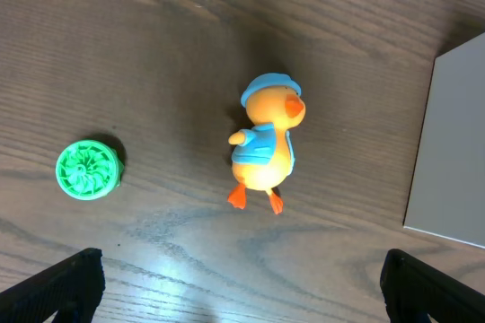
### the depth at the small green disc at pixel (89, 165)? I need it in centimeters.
25.0

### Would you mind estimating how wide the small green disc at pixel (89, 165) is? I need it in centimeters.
5.3

